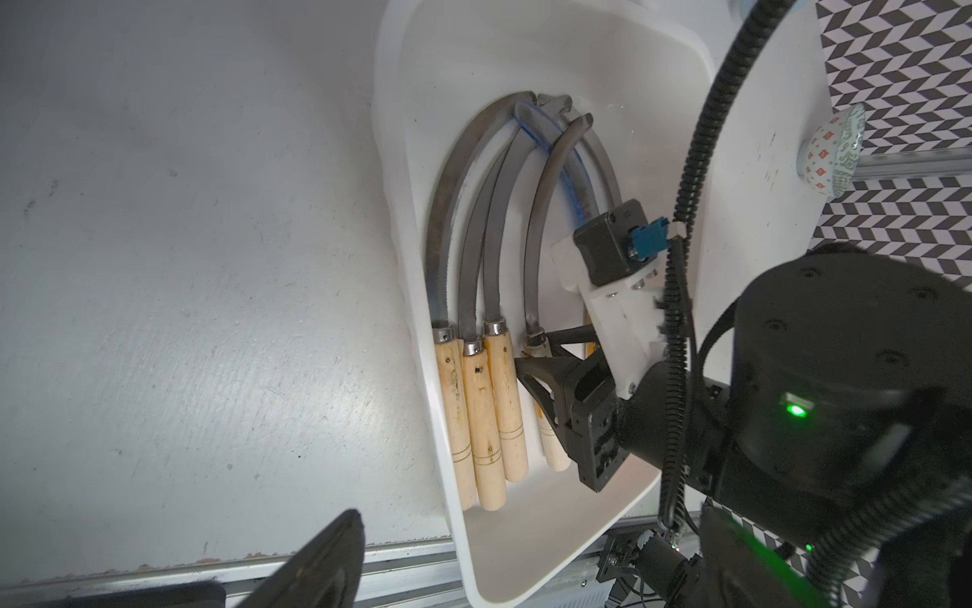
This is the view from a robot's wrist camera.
### Should the end effector go left or right so it's aligned with the white storage box located at (460, 51)?
Left.

### What's the z-distance of the white storage box located at (460, 51) from the camera? No need to be exact.
197mm.

### How far vertically does the white storage box located at (460, 51) sit from the gripper's forward line, in the gripper's own frame? No need to be exact.
Up 130mm.

